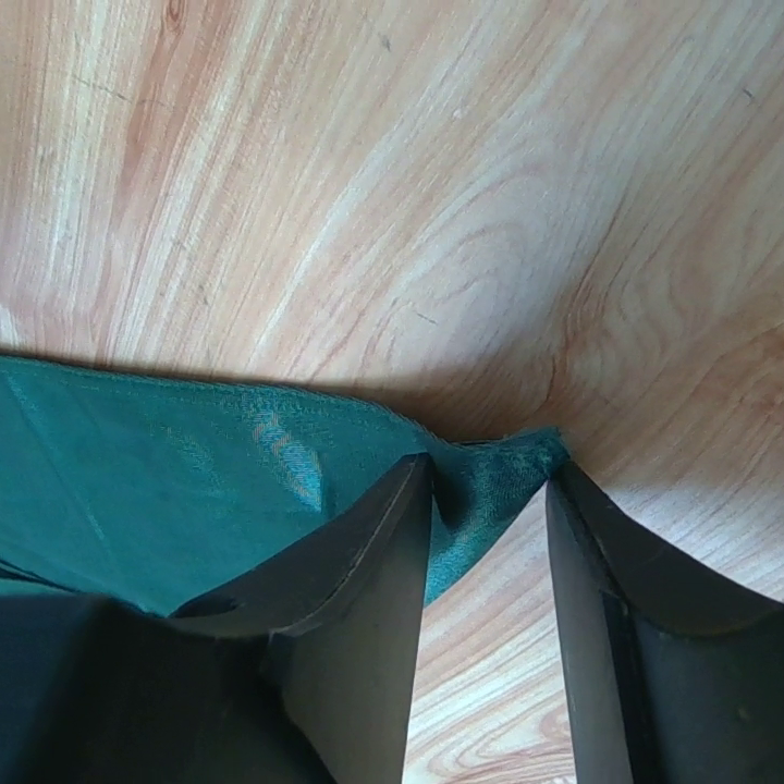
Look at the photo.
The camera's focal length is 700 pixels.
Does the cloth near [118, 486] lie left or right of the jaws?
Left.

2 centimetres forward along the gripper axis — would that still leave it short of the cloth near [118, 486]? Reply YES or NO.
YES.

